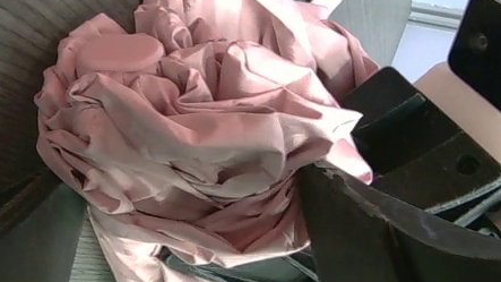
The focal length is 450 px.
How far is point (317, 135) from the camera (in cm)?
12.5
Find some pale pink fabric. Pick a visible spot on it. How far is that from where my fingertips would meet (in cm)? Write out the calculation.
Where the fingertips would meet: pixel (191, 168), depth ≈ 14.9 cm
Pale pink fabric: pixel (181, 122), depth ≈ 11.6 cm
Forward = object depth - fingertip depth = 11.6 - 14.9 = -3.3 cm
Right of the fingertips ≈ -0.2 cm
Down from the fingertips ≈ -1.6 cm
Total distance = √(forward² + right² + down²) = √((-3.3)² + (-0.2)² + (-1.6)²) = 3.7 cm
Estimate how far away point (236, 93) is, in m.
0.126
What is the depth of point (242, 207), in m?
0.134
